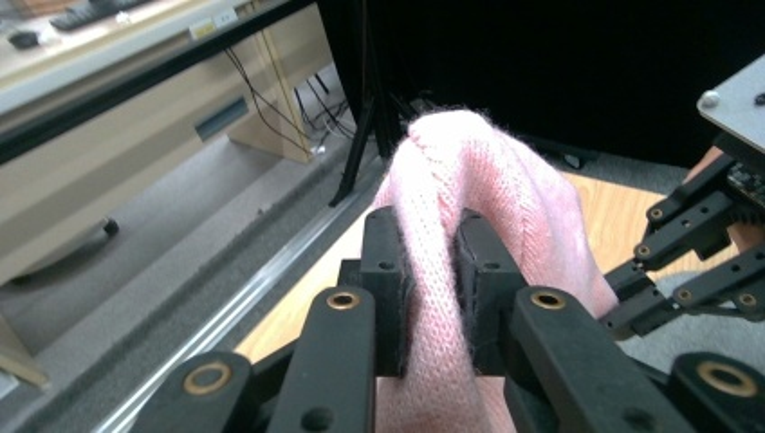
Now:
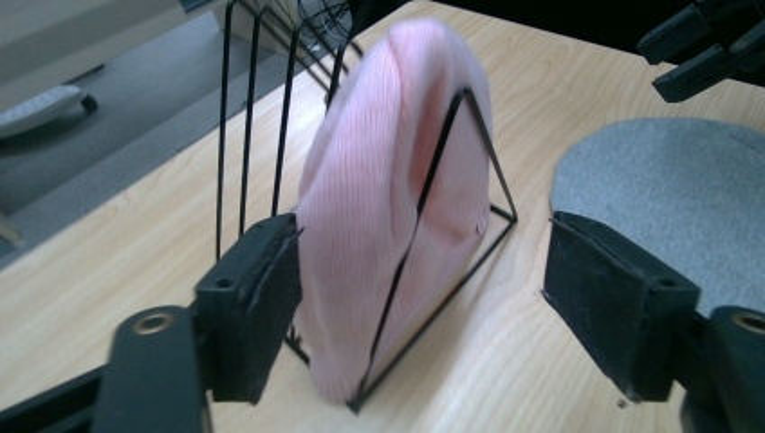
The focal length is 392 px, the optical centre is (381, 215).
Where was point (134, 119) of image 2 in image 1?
[154, 239]
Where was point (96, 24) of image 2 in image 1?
[123, 166]
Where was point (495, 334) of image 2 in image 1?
out of view
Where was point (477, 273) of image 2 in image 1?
out of view
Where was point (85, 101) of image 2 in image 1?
[108, 227]
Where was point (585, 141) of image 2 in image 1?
hidden
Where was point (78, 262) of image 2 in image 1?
out of view
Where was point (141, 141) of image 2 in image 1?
[163, 261]
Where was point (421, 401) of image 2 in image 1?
out of view
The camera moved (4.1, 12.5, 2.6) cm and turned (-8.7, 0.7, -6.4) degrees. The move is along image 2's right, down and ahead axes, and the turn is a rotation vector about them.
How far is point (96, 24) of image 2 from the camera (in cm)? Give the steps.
In image 1: (123, 166)
Lens distortion: small
Corrected for the turn = (123, 166) rotated by (8.7, -0.7, 6.4) degrees = (117, 73)
Parallax in y = 73 - 24 = 49 px
Pixels from centre = 73 - 215 = -142 px
Depth = (focal length · move down - pixels from centre · move ahead) / parallax = (392 · 12.5 - (-142) · 2.6) / 49 = (4900 - (-369.2)) / 49 = 5269.2 / 49 = 107.5 cm
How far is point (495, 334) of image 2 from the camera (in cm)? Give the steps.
In image 1: out of view, so can't triangulate
Depth ≈ 26.4 cm
